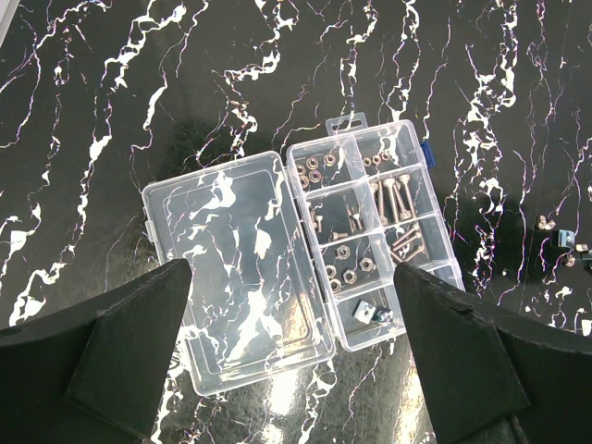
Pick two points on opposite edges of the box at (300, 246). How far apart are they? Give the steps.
Actual size ≈ 21.1 cm
Opposite edges: (270, 152), (334, 352)
Size in the image = √((334 − 270)² + (352 − 152)²) = 210 px
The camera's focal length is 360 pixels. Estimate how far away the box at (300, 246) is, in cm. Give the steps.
Depth = focal length × actual size / size in the image = 360 × 21.1 / 210 = 36.2 cm
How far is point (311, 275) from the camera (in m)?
0.364
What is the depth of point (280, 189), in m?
0.369
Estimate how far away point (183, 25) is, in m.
0.371
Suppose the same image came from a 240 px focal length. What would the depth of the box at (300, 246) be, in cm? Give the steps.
Depth = focal length × actual size / size in the image = 240 × 21.1 / 210 = 24.1 cm
